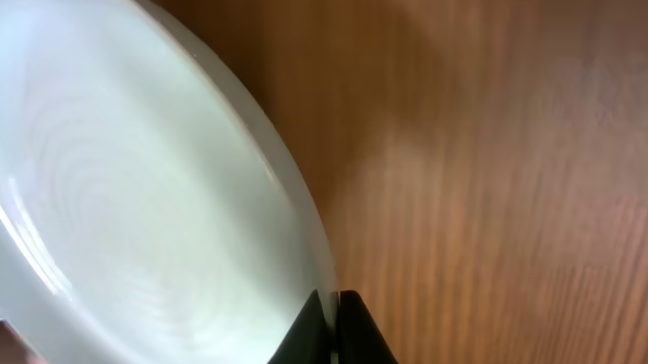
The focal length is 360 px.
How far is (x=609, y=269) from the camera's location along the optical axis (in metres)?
0.182

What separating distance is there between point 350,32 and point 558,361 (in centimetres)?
22.6

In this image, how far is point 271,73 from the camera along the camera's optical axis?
181 mm

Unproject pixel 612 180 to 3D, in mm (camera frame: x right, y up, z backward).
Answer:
(138, 1, -165)

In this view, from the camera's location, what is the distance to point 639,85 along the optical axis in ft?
0.489

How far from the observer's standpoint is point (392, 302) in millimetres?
219

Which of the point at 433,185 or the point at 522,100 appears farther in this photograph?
the point at 433,185

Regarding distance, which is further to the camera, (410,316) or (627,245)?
(410,316)

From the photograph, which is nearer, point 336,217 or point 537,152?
point 537,152

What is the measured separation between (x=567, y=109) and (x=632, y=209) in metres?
0.062

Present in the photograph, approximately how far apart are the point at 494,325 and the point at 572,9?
172 millimetres

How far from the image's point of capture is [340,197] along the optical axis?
0.200 meters

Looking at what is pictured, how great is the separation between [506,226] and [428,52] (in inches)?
3.91

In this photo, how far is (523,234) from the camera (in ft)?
0.608

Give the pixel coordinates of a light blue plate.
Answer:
[148,205]

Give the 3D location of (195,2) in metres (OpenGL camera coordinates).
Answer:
(-0.064, 0.089, -0.176)

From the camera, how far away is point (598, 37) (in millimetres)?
146

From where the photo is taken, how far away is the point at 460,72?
163 mm
